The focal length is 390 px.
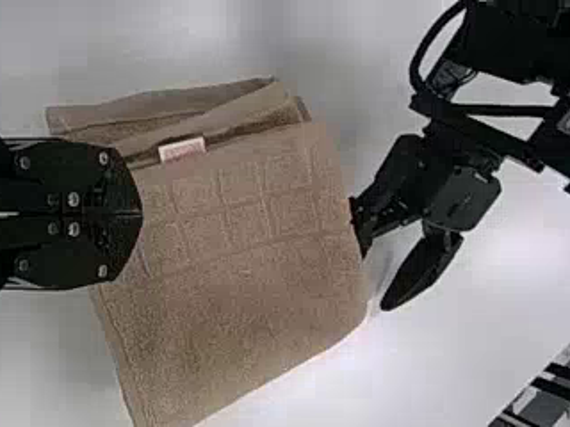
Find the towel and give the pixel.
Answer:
(244, 267)

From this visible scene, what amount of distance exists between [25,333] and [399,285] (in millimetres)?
302

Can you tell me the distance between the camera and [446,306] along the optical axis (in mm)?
445

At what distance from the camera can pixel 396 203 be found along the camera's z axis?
0.284m

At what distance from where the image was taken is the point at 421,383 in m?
0.429

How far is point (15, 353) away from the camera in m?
0.220

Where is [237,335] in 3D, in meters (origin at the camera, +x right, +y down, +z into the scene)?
(-0.032, 0.082, 0.260)

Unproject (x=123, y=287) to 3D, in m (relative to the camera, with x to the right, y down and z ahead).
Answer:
(-0.094, 0.043, 0.222)

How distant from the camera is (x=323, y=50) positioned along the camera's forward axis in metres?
0.329

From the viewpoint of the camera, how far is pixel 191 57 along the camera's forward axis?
0.266m

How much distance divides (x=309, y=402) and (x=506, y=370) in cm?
33.5

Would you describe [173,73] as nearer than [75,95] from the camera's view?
No

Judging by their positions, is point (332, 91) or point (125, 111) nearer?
point (125, 111)

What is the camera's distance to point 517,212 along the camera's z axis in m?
0.519

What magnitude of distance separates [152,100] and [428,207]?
0.195 m

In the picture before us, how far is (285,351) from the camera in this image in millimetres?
278

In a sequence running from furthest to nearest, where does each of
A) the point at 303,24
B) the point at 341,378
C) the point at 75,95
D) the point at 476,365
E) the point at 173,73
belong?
1. the point at 476,365
2. the point at 341,378
3. the point at 303,24
4. the point at 173,73
5. the point at 75,95
